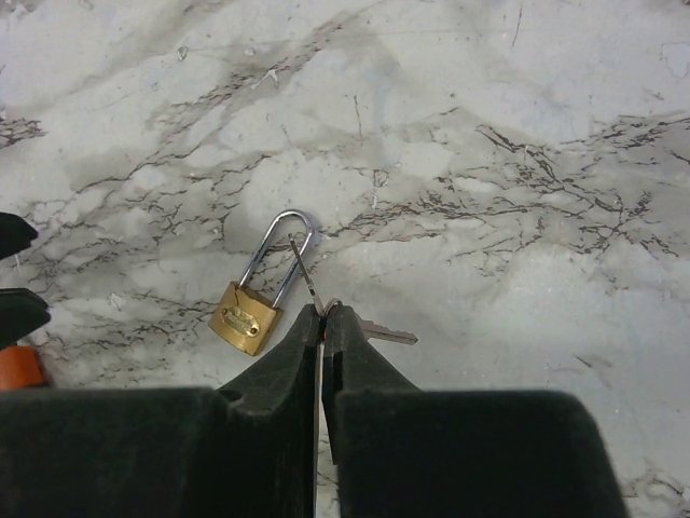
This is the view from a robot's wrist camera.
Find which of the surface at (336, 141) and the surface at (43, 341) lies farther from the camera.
Probably the surface at (43, 341).
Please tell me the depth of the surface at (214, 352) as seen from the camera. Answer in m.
That's 0.222m.
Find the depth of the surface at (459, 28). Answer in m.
The camera is 0.201m from the surface at (459, 28).
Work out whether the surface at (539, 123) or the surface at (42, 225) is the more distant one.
The surface at (42, 225) is the farther one.
